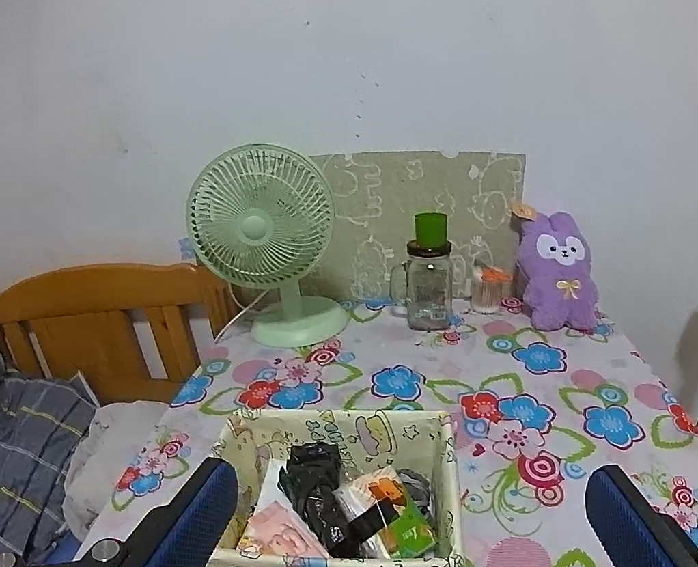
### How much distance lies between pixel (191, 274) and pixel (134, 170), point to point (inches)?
10.4

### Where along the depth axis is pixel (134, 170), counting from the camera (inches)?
31.2

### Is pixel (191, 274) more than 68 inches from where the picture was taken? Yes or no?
no

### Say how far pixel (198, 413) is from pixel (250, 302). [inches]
14.4

